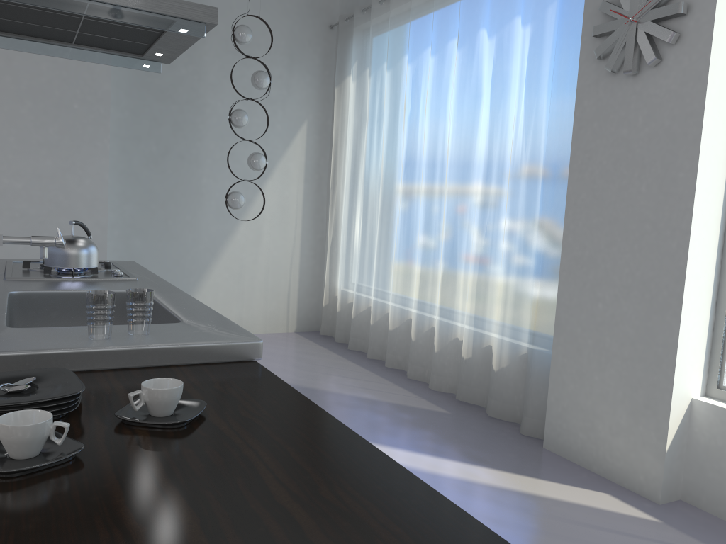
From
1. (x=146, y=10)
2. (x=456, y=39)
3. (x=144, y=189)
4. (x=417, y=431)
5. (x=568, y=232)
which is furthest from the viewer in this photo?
(x=144, y=189)

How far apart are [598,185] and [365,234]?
8.53 feet

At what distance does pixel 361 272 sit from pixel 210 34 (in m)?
2.56

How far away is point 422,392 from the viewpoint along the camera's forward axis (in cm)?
456

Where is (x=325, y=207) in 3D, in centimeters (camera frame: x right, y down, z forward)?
(-38, -66, 644)

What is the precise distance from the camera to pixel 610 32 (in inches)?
126

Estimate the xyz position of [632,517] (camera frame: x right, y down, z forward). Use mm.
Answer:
(1194, 1090, 2790)

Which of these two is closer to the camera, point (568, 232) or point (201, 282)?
point (568, 232)

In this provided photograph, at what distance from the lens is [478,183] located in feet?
13.9

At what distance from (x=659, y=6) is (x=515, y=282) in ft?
5.50

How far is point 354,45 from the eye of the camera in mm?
5733

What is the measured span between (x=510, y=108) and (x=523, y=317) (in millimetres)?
1335

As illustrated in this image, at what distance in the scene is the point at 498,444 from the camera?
141 inches

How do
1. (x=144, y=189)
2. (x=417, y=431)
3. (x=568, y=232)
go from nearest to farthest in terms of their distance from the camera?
(x=568, y=232), (x=417, y=431), (x=144, y=189)

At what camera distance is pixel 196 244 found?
586 cm

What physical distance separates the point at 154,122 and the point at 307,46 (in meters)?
1.69

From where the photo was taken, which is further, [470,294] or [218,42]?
[218,42]

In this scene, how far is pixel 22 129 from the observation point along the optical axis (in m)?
4.33

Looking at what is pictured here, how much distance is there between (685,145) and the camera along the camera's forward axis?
112 inches

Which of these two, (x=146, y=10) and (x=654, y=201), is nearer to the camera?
(x=146, y=10)

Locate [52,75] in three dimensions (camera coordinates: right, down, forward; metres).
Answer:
(-2.16, -1.37, 4.38)

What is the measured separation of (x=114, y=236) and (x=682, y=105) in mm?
4512

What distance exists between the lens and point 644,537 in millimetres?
2617
